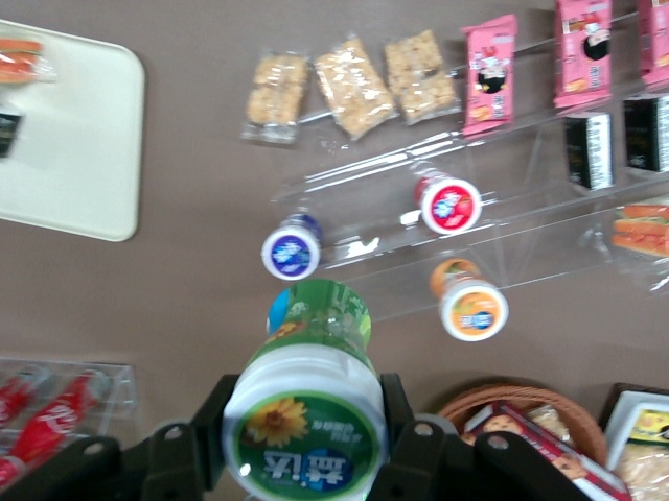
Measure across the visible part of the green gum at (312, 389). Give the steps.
Physical size ≈ 4.6 cm
Endpoints: (234, 389), (381, 389)
Size in pixels = 381 - 234 = 147 px
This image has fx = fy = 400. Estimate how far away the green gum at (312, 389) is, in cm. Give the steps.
Distance from the camera = focal length * physical size / size in pixels = 400 * 4.6 / 147 = 12.5 cm
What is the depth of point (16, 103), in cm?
54.3
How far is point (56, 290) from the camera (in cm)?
62.5
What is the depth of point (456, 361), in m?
0.630
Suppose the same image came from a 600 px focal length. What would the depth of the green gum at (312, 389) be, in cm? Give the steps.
Distance from the camera = focal length * physical size / size in pixels = 600 * 4.6 / 147 = 18.8 cm
